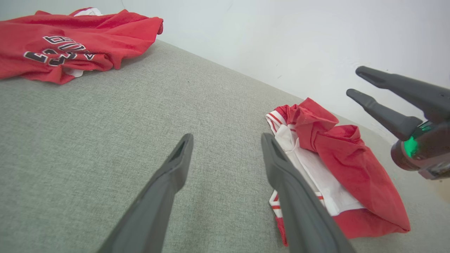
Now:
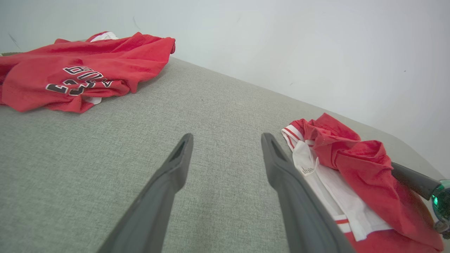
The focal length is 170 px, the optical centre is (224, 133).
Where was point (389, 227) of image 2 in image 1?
[361, 206]
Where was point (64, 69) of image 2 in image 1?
[44, 37]
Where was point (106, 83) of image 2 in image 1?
[88, 56]
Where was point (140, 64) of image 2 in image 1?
[125, 40]
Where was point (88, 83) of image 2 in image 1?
[69, 54]
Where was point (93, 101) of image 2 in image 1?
[74, 74]
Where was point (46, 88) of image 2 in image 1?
[24, 56]
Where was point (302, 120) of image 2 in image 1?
[286, 106]
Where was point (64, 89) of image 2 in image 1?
[43, 58]
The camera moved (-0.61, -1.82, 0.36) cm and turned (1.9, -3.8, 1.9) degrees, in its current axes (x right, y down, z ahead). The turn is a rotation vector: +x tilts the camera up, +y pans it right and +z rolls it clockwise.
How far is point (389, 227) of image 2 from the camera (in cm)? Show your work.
Match in image 1: (361, 206)
Lens distortion: too large to triangulate
Depth ≈ 18.6 cm
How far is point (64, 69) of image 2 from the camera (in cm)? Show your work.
Match in image 1: (44, 37)
Lens distortion: too large to triangulate
Depth ≈ 17.1 cm
